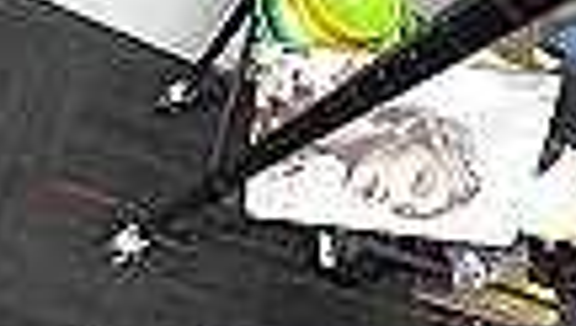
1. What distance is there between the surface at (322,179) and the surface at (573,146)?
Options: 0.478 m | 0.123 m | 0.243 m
0.243 m
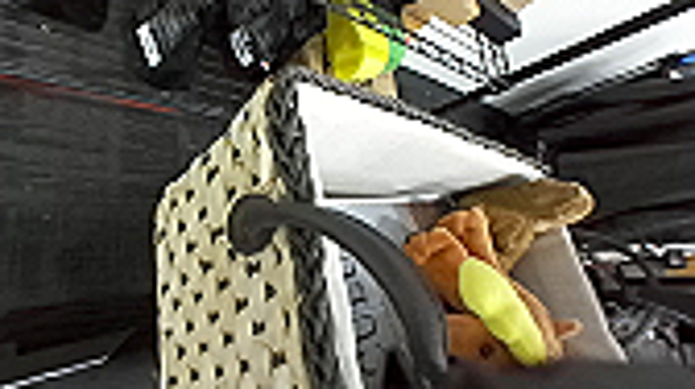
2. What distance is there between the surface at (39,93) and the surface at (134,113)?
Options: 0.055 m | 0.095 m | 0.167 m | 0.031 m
0.167 m
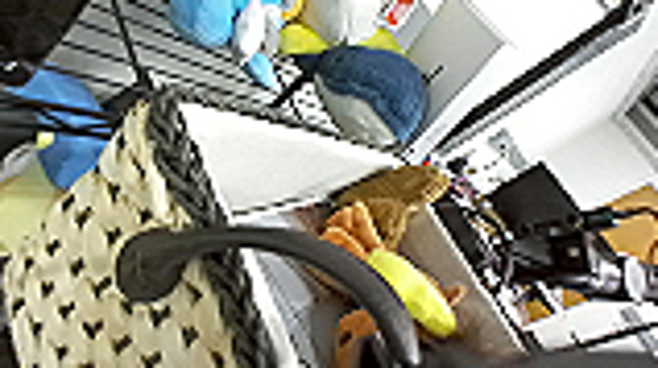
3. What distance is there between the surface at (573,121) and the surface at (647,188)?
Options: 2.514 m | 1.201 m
1.201 m
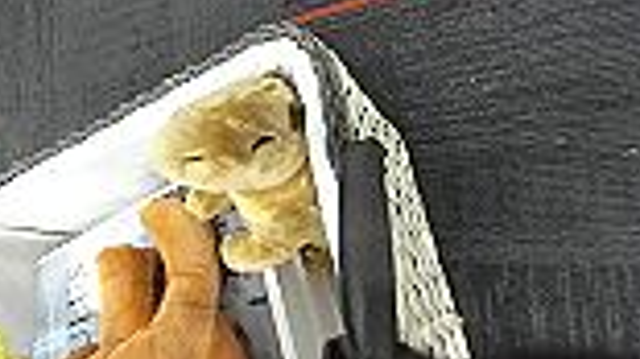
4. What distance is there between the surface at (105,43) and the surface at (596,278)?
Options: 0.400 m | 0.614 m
0.614 m
